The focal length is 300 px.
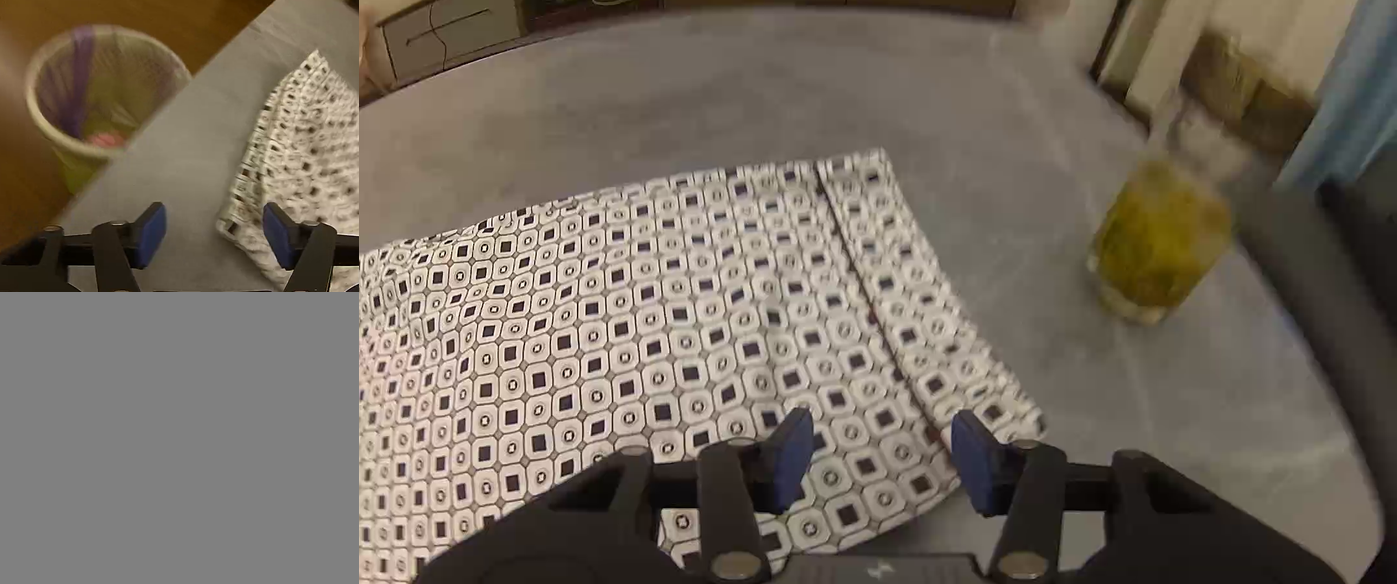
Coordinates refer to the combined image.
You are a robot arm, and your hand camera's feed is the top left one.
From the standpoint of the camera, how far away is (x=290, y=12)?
1.369 ft

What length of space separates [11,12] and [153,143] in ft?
3.48

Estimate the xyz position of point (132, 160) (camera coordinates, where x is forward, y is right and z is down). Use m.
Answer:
(0.200, -0.031, 0.010)

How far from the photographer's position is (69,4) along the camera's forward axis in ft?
3.34

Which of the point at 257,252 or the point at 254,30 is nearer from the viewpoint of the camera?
the point at 257,252

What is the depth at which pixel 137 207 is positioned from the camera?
18.2 cm

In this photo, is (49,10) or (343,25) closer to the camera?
(343,25)

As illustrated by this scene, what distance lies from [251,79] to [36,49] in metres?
0.82

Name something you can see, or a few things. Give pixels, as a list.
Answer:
- wastebasket (98, 100)

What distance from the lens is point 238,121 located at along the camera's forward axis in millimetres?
248

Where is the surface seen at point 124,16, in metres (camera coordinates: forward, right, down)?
(1.053, -0.215, -0.475)

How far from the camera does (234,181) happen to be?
8.32 inches

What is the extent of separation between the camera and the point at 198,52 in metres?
1.06

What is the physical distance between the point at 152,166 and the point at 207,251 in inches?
2.55

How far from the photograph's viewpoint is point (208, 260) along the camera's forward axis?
0.17 meters

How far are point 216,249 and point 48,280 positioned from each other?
13.0 centimetres

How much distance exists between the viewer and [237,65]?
29.1cm

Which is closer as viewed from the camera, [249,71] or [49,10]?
[249,71]
